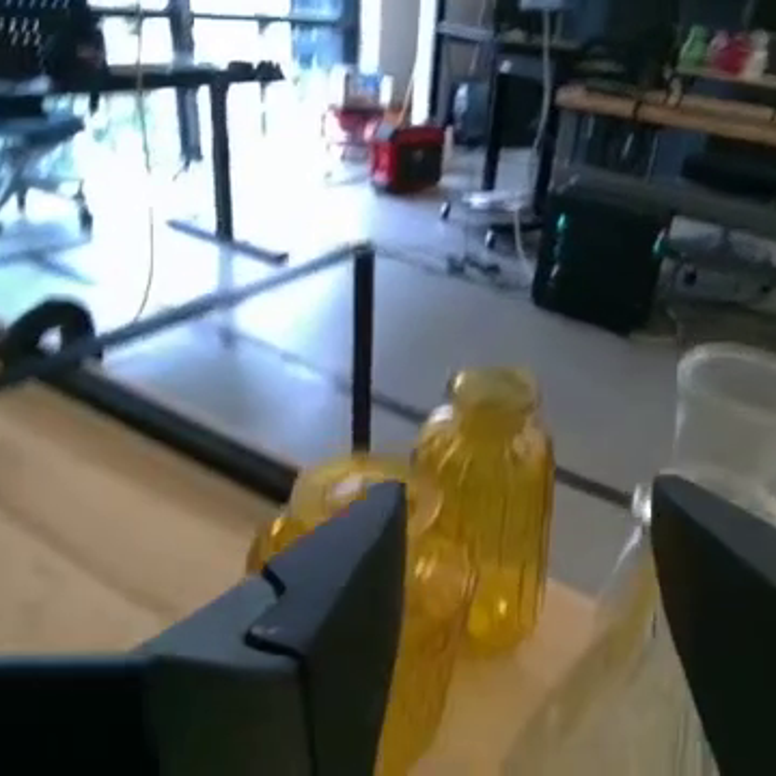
Prompt: A tool is carried from the small amber vase at (483,451) straight over to the black frame rail at (240,462). Does it head left or right in the picture?
A) left B) right
Response: A)

Prompt: Hauling the small amber vase at (483,451) over to the black frame rail at (240,462), which side of the small amber vase at (483,451) is the leading side, left or right?
A) left B) right
Response: A)

Prompt: A robot must accept the correct claim about distance to the camera. Which does it accept: the small amber vase at (483,451) is nearer or the black frame rail at (240,462) is nearer?
A) the small amber vase is nearer B) the black frame rail is nearer
Response: A)

